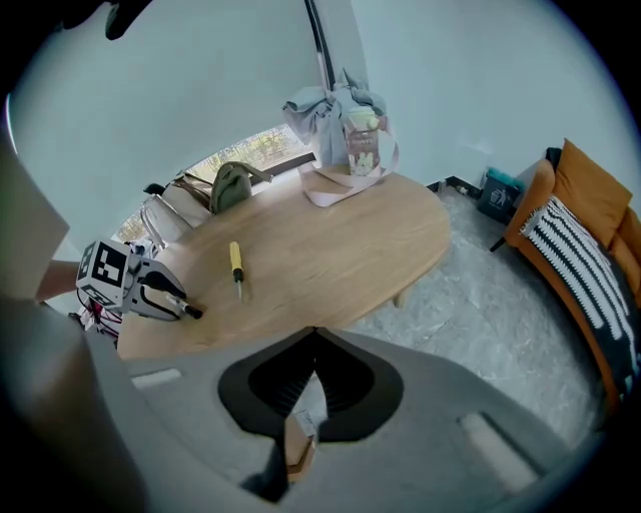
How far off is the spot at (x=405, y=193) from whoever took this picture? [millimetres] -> Roughly 311 millimetres from the viewpoint.
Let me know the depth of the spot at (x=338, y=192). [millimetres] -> Roughly 366 millimetres.
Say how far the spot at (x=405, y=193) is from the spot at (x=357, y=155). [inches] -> I get 5.9 inches.
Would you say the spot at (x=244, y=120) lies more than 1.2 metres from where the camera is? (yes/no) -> no
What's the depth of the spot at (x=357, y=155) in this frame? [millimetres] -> Roughly 334 millimetres.
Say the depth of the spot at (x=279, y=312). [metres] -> Roughly 0.199 metres.
